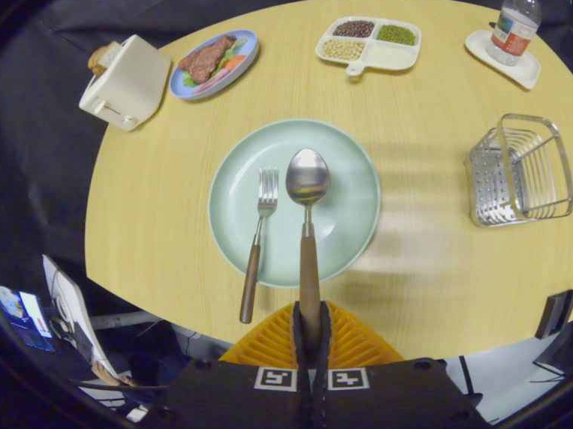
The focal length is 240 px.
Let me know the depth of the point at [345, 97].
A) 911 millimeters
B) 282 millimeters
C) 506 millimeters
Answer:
B)
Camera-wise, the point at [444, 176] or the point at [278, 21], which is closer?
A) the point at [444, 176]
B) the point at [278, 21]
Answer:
A)
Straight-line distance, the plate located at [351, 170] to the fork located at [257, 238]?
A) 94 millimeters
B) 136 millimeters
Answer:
B)
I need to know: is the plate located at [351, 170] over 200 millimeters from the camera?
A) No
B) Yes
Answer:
B)
